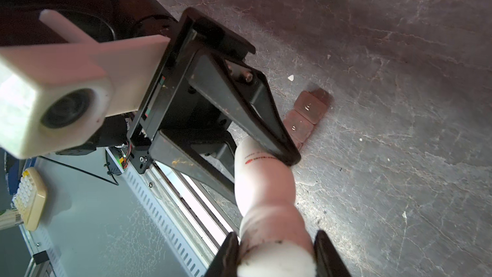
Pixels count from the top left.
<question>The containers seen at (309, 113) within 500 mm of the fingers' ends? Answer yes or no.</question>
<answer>yes</answer>
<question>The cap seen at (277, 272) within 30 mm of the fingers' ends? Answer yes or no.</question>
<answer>yes</answer>
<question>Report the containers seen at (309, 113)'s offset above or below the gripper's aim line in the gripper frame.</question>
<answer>down: 36 mm</answer>
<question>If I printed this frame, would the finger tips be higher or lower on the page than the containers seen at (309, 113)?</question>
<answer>lower</answer>
